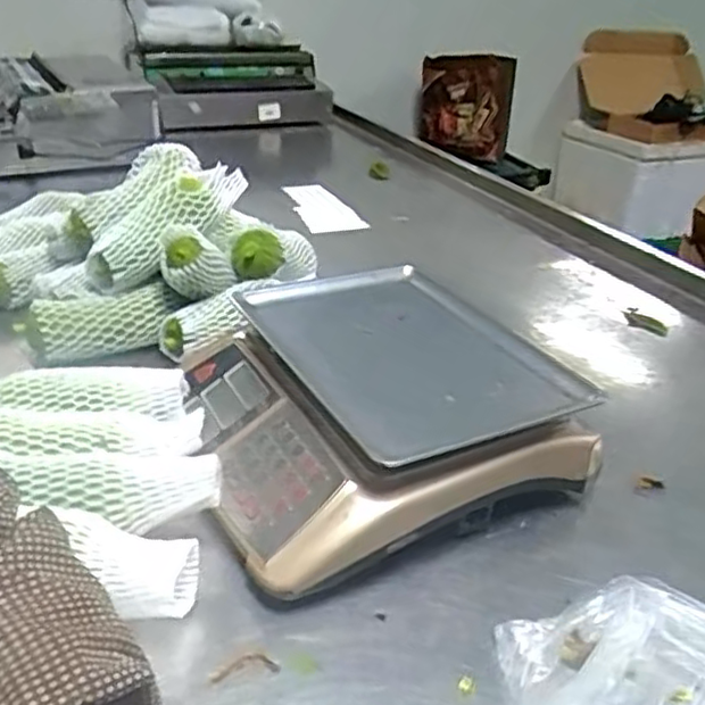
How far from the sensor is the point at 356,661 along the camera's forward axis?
55.1 centimetres

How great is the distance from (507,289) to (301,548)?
718 millimetres

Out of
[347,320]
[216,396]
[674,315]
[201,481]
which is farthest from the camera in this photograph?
[674,315]

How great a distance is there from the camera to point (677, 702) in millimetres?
525

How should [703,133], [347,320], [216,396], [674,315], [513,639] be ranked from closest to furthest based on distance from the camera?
[513,639]
[216,396]
[347,320]
[674,315]
[703,133]

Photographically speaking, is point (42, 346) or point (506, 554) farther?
point (42, 346)

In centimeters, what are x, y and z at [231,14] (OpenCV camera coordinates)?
(-27.4, -76.6, 168.6)

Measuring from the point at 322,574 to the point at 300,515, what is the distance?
0.053 meters

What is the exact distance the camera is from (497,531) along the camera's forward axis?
666 millimetres

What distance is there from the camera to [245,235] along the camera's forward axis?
917mm

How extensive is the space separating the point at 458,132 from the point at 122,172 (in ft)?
3.479

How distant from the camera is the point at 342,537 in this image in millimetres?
580

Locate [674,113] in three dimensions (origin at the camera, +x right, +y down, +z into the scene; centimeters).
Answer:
(94.5, -70.2, 218.3)

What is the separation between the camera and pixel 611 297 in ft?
3.662

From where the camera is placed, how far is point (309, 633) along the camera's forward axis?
572mm

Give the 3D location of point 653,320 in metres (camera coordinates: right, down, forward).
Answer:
(0.406, -0.044, 1.006)

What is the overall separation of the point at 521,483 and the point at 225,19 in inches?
55.97

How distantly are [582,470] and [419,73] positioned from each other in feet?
5.291

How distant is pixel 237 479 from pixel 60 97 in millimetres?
1020

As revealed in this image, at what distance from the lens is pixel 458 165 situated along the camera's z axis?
4.903 feet

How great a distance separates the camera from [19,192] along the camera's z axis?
1.396 m

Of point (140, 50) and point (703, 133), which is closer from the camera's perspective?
point (140, 50)

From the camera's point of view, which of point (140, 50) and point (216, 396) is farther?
point (140, 50)
